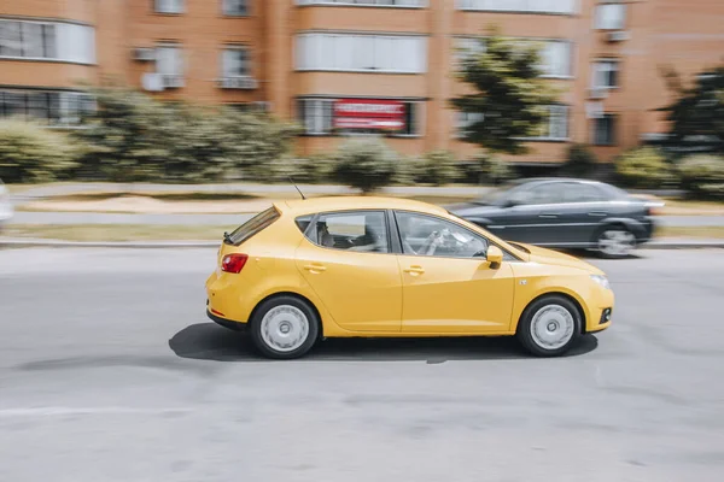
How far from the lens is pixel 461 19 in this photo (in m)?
29.2

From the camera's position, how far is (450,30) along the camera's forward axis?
29.2 meters

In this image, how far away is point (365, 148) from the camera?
20.8 m

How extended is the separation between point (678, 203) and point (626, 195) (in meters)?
10.9

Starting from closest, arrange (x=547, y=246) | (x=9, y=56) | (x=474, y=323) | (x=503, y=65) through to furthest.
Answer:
(x=474, y=323), (x=547, y=246), (x=503, y=65), (x=9, y=56)

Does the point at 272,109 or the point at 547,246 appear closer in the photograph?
the point at 547,246

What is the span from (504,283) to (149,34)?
28400 millimetres

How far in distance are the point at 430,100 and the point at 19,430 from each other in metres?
26.0

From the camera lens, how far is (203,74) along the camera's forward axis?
31.4m

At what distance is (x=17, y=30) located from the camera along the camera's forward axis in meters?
28.0

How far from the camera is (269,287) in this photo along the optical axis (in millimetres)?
6375

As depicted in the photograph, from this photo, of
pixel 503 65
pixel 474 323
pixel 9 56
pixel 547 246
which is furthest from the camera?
pixel 9 56

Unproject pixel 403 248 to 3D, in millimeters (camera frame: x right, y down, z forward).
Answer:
(385, 73, 6582)

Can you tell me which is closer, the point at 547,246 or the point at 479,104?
the point at 547,246

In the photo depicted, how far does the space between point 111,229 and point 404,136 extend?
16.7 metres

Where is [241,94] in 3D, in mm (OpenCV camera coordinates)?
(-5330, -6509, 31609)

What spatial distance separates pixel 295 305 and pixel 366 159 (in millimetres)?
14661

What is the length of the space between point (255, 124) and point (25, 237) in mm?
9077

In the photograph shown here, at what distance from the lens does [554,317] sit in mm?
6703

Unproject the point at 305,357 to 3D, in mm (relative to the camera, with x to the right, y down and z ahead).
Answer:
(-522, 1084, 6625)

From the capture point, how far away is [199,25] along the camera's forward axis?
103 feet

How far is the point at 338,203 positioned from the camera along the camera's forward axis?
683 centimetres

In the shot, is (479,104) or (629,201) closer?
(629,201)
